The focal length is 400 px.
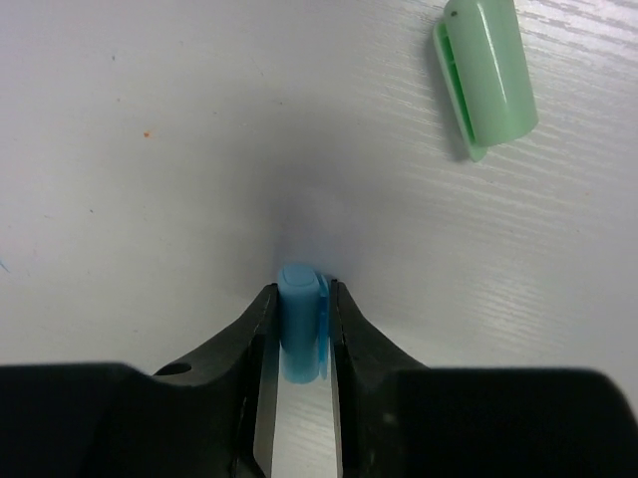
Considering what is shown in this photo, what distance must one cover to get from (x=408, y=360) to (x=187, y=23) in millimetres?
121

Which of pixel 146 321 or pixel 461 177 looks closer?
pixel 461 177

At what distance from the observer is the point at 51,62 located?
13.6 cm

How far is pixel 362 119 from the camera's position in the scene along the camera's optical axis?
127 mm

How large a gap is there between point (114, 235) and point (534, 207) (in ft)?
0.51

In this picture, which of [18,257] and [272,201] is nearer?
[272,201]

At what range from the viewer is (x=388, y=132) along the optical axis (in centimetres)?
12.7

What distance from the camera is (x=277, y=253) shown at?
149 millimetres

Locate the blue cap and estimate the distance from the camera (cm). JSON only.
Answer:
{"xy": [298, 334], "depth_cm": 13.7}

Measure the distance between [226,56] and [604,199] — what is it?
0.425 ft

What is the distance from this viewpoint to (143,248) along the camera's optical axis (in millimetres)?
157

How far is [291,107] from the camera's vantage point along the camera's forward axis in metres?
0.13

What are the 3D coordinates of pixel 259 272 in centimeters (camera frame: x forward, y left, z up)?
(15.3, 2.4, -1.2)

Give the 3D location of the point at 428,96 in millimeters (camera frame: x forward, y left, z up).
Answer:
(122, -33, 45)

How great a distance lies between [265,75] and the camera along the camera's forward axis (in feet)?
0.42

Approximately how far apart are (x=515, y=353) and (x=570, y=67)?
99mm

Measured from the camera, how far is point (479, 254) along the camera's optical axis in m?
0.14

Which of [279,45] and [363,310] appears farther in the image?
[363,310]
